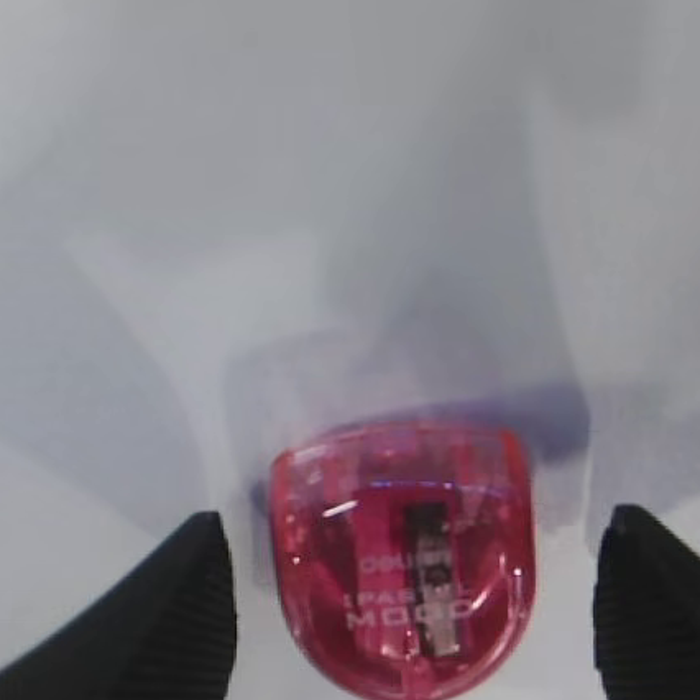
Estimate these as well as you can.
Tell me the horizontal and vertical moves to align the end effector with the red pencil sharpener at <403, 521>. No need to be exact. Left 1 millimeter; up 7 millimeters
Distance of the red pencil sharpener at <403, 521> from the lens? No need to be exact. 112 millimeters
